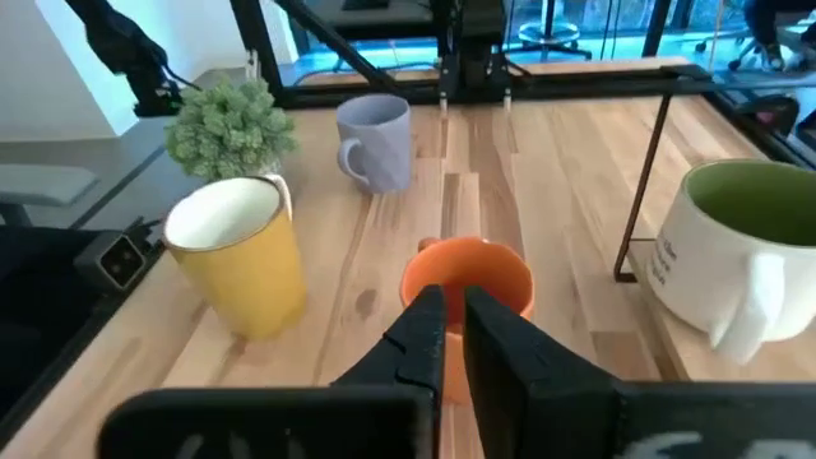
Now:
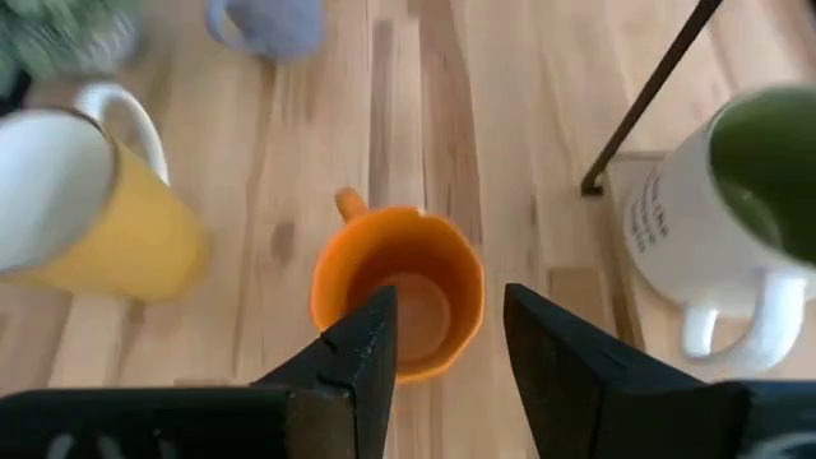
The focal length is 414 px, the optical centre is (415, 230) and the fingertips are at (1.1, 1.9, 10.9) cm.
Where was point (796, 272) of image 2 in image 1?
[770, 247]
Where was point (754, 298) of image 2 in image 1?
[744, 278]
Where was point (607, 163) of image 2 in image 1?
[629, 243]
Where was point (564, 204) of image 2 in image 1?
[601, 286]
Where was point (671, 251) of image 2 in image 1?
[685, 274]
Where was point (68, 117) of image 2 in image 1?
[258, 179]
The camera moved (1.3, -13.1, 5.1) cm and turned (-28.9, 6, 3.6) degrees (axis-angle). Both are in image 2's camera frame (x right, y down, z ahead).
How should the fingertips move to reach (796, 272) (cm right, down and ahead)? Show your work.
In image 1: (770, 247)
Lens distortion: small
Corrected for the turn = (770, 247) rotated by (28.9, -6, -3.6) degrees = (732, 8)
Shift in y = 8 - 272 = -264 px
Pixels from centre = 8 - 230 = -222 px
Depth = (focal length * move down - pixels from centre * move ahead) / shift = (414 * (-13.1) - (-222) * 5.1) / (-264) = (-5423.4 - (-1132.2)) / (-264) = -4291.2 / (-264) = 16.3 cm
Right of the camera: about 15.2 cm
Down from the camera: about 1.7 cm
Offset = (right, down, depth) - fingertips = (15.2, 1.7, 16.3) - (1.1, 1.9, 10.9) = (14.1, -0.2, 5.4) cm
Between the fingers? no
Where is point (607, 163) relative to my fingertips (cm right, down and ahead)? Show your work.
In image 1: (629, 243)
Lens distortion: small
Corrected for the turn = (629, 243) rotated by (28.9, -6, -3.6) degrees = (593, 9)
Shift in y = 9 - 163 = -154 px
Pixels from centre = 9 - 230 = -221 px
Depth = (focal length * move down - pixels from centre * move ahead) / shift = (414 * (-13.1) - (-221) * 5.1) / (-154) = (-5423.4 - (-1127.1)) / (-154) = -4296.3 / (-154) = 27.9 cm
Right of the camera = (x - centre x) * depth / focal length = (607 - 415) * 27.9 / 414 = 12.9 cm
Down from the camera = (y - centre y) * depth / focal length = (163 - 230) * 27.9 / 414 = -4.5 cm
Offset = (right, down, depth) - fingertips = (12.9, -4.5, 27.9) - (1.1, 1.9, 10.9) = (11.8, -6.4, 17.0) cm
Between the fingers? no
